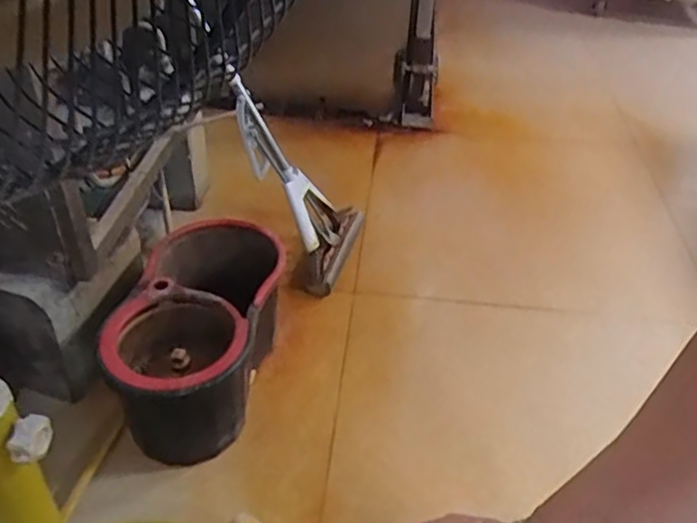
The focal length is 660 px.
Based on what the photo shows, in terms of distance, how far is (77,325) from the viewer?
112.3 centimetres

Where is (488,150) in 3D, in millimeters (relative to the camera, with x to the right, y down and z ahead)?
(446, -355, 2099)

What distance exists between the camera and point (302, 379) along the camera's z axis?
124.7 centimetres

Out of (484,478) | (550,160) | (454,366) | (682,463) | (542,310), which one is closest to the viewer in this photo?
(682,463)

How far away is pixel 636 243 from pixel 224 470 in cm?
123.6

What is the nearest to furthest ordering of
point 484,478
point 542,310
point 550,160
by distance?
point 484,478 → point 542,310 → point 550,160

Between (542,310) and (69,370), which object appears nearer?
(69,370)

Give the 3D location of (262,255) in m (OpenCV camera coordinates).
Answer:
(-0.180, -0.012, 1.383)

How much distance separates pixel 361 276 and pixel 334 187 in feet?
0.864

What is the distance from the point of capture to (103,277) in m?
1.133

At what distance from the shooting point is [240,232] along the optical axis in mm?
1320

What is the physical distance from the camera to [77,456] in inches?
43.86

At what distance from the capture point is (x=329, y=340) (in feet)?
4.326

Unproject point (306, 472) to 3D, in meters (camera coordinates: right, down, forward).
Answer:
(-0.070, 0.349, 1.092)

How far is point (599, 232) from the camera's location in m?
1.770

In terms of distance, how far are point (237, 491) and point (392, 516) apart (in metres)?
0.253

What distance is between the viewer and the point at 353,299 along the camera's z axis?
1.425 meters

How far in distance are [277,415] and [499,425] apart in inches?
16.28

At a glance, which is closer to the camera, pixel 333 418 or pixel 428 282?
pixel 333 418

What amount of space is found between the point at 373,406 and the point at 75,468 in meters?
0.521

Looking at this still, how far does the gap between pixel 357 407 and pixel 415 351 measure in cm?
19.6

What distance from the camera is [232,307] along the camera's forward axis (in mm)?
1102

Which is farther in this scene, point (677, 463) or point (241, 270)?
point (241, 270)
